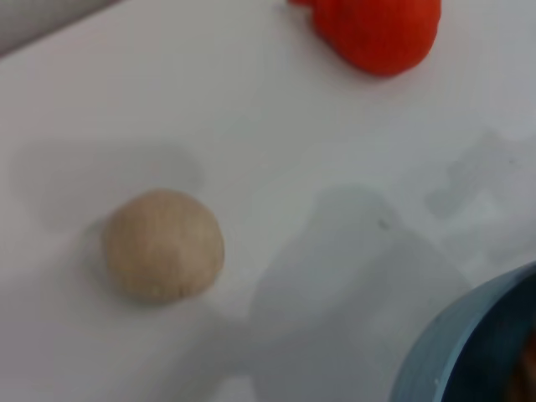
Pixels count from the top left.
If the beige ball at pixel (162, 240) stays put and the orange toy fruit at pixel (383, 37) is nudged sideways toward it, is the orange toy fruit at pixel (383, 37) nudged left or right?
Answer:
Left
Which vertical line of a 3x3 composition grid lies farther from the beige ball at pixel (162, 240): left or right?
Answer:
Right
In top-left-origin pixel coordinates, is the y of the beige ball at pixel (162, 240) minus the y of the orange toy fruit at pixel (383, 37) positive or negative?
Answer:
Positive
